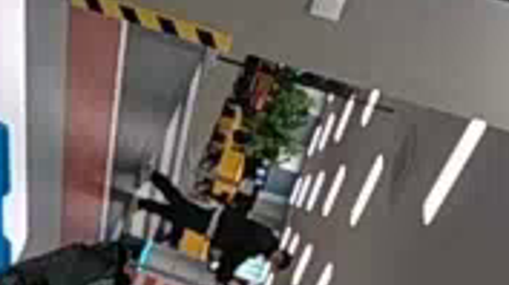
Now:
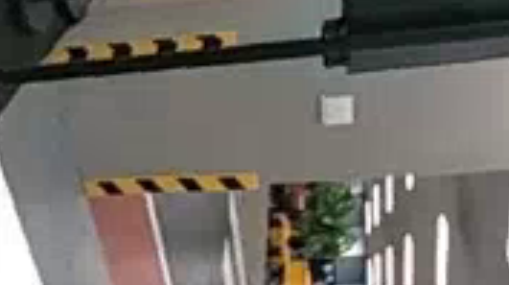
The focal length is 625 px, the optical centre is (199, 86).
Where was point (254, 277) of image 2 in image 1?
[192, 152]
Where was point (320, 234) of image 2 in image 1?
[266, 137]
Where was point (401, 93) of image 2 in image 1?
[392, 10]
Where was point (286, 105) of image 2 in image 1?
out of view
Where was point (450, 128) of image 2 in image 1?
[422, 58]
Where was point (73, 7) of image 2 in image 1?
out of view
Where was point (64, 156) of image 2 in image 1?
out of view
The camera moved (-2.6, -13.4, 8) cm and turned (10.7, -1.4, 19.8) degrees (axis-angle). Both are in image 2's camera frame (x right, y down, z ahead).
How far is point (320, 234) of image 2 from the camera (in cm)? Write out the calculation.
In image 1: (266, 137)
Lens distortion: small
Without the rotation = (266, 137) rotated by (-10.7, 1.4, -19.8) degrees = (318, 226)
Parallax in y = 226 − 234 = -8 px, too small to triangulate
Depth by eye ≈ 1052.1 cm
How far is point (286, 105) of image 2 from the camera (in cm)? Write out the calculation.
In image 1: out of view, so can't triangulate
Depth by eye ≈ 256.7 cm
